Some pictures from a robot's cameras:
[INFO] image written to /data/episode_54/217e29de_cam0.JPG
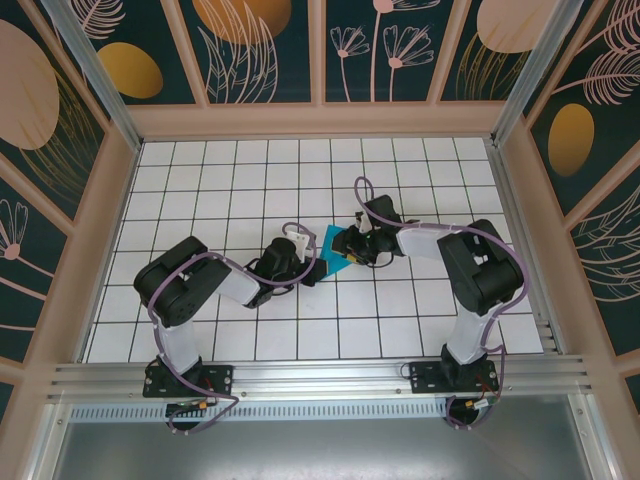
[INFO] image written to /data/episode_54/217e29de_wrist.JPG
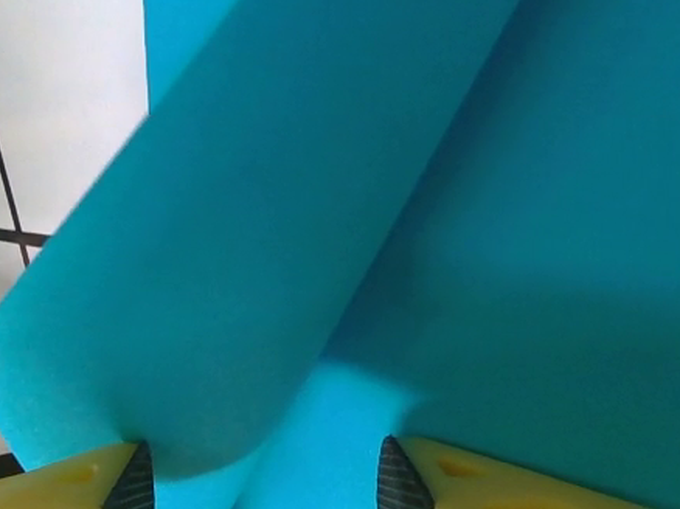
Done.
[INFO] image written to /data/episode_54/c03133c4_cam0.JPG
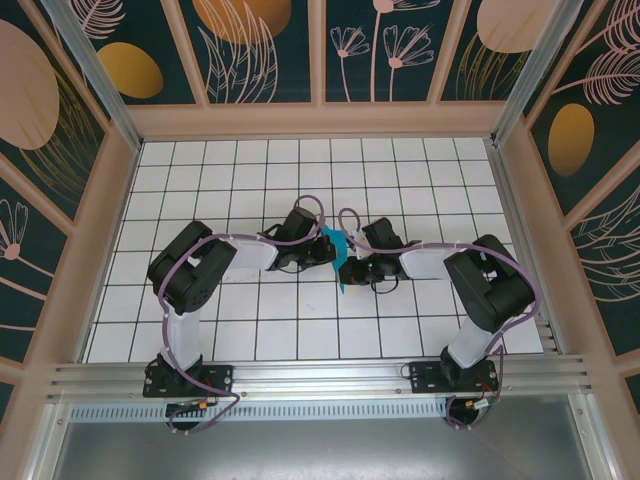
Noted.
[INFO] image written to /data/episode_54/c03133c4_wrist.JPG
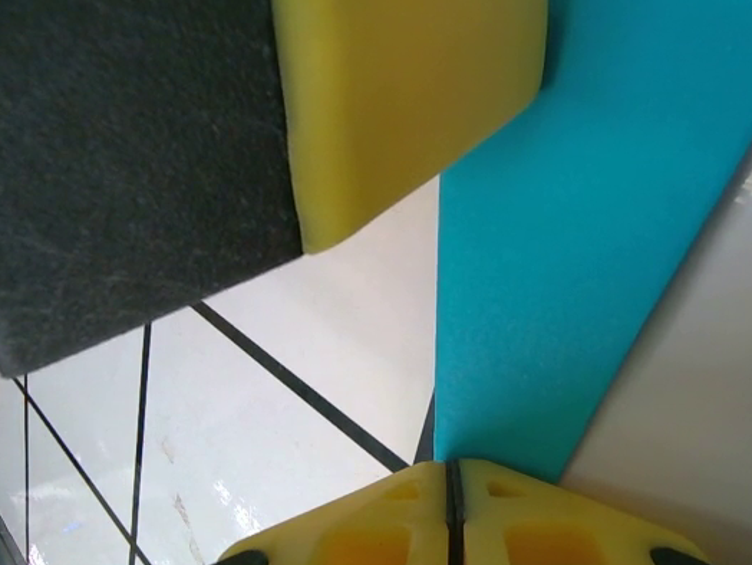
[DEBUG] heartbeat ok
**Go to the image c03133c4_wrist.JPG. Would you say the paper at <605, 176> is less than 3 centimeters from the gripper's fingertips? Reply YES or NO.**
NO

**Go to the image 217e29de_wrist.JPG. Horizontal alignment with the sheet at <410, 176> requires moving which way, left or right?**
The sheet at <410, 176>? right.

